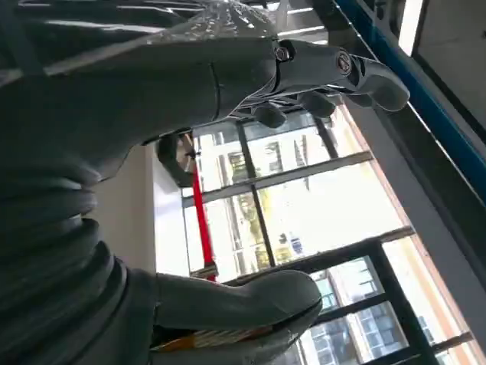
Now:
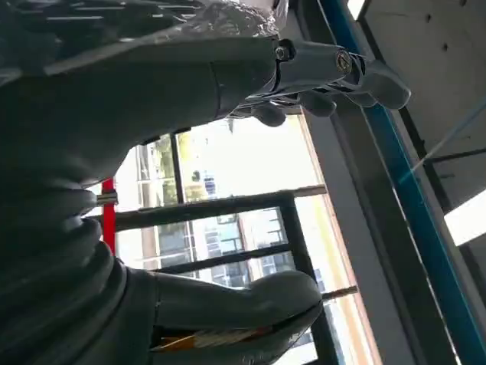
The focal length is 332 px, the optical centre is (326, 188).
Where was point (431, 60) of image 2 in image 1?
out of view
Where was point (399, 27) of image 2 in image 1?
[455, 52]
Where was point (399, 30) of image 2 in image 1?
[456, 54]
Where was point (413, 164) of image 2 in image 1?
out of view
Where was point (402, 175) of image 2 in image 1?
out of view
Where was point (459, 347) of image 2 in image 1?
out of view
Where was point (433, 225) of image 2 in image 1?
out of view
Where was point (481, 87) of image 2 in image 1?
out of view
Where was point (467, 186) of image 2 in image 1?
out of view
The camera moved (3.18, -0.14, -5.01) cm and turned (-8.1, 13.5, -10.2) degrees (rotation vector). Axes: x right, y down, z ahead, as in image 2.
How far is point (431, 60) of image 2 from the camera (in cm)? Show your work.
In image 1: out of view, so can't triangulate
Estimated depth ≈ 301.2 cm
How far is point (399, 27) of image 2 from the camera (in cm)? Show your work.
In image 1: (455, 52)
Lens distortion: small
Corrected for the turn = (455, 52) rotated by (8.1, -13.5, 10.2) degrees = (402, 24)
Parallax in x = 402 - 399 = 3 px, too small to triangulate
Estimated depth ≈ 335.3 cm
